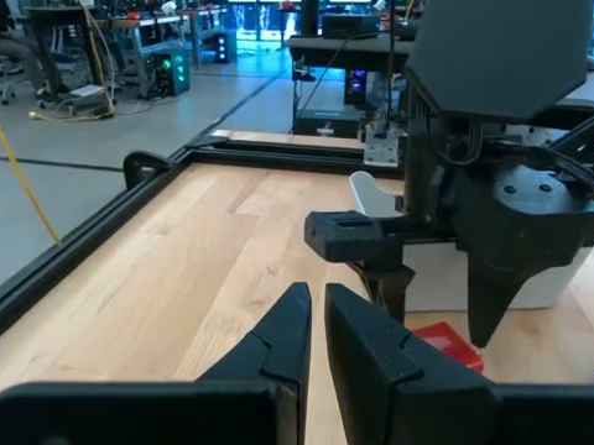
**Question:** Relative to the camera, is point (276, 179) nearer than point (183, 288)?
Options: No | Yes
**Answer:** No

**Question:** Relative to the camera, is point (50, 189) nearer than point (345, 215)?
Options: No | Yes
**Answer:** No

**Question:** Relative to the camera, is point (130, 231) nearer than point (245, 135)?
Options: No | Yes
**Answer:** Yes

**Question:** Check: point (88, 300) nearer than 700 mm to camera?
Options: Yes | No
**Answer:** Yes

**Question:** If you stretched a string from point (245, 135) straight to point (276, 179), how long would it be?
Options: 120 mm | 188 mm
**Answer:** 188 mm

